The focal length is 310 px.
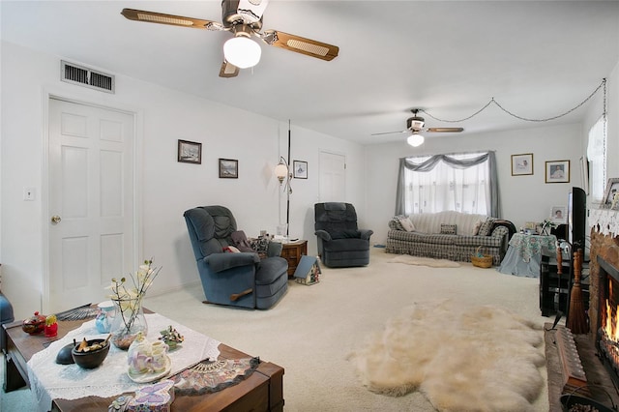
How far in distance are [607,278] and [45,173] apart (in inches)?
171

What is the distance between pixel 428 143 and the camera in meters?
6.68

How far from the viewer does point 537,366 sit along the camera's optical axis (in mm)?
2025

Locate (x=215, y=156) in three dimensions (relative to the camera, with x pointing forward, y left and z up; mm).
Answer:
(4176, 1290, 681)

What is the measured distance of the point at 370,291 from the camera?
3.75 m

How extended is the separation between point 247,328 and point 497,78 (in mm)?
3553

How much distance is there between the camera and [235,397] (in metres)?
1.18

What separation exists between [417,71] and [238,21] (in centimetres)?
195

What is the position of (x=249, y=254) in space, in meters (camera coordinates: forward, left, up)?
(3.01, 0.60, -0.48)

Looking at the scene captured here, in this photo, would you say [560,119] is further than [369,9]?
Yes

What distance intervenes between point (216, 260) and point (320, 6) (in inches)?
92.1

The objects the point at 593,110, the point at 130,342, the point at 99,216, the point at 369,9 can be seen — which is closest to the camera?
the point at 130,342

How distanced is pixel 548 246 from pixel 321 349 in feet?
13.1

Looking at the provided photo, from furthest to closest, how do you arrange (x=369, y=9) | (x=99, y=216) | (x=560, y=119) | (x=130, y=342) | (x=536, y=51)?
(x=560, y=119), (x=99, y=216), (x=536, y=51), (x=369, y=9), (x=130, y=342)

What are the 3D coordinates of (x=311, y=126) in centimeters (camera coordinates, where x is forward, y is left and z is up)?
(549, -4, 143)

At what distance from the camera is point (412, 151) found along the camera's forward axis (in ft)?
22.8

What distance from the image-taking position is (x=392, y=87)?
11.6ft

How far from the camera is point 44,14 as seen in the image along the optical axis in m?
2.18

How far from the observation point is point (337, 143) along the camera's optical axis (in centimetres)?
656

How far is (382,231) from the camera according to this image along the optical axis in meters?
7.34

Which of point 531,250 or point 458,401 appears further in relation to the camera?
point 531,250

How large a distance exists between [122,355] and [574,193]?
11.9 ft

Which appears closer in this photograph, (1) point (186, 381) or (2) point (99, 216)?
(1) point (186, 381)
